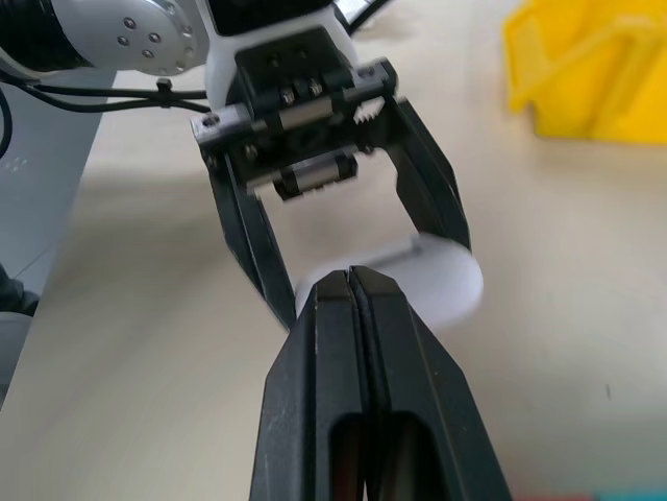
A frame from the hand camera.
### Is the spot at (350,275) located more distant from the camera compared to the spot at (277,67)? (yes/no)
No.

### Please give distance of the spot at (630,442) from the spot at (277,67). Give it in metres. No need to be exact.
0.19

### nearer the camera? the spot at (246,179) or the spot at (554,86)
spot at (246,179)

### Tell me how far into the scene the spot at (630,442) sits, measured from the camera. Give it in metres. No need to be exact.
0.15

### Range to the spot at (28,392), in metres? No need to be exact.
0.18

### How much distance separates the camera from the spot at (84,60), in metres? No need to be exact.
0.21

